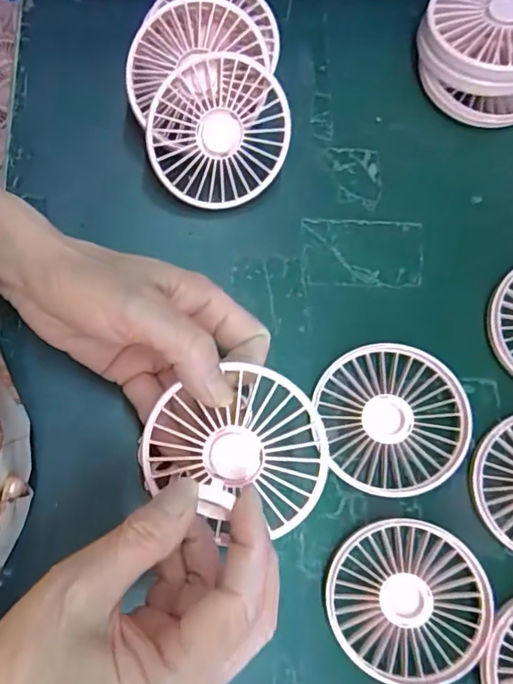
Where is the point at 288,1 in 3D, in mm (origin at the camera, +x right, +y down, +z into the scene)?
(16, -233, 391)

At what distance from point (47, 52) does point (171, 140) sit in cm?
12.3

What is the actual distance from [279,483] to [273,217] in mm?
184

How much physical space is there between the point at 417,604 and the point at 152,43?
36.5cm

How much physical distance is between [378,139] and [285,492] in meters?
0.251

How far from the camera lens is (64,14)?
36.6 cm

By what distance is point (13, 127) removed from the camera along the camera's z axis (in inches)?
13.62

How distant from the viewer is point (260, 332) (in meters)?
0.285

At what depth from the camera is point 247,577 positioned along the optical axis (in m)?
0.207

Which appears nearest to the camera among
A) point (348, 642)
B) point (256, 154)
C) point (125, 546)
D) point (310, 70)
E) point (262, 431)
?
point (125, 546)

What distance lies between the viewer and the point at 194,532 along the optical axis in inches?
9.59

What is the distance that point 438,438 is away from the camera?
344mm

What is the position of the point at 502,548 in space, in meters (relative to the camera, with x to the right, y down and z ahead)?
(0.138, 0.123, 0.346)

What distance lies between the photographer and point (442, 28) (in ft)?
1.212

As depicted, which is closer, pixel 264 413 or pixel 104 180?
pixel 264 413

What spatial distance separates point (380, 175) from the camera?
0.381 metres

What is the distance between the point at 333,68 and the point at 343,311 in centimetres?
17.2

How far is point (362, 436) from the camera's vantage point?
341 mm

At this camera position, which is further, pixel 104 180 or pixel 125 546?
pixel 104 180

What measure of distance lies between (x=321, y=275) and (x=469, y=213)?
0.105 metres

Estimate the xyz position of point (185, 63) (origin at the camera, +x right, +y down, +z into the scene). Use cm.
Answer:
(-4.5, -16.4, 32.2)

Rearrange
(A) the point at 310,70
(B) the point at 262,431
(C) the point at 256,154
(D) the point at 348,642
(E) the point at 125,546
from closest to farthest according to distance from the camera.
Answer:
(E) the point at 125,546 → (B) the point at 262,431 → (D) the point at 348,642 → (C) the point at 256,154 → (A) the point at 310,70

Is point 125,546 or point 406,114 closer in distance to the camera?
point 125,546
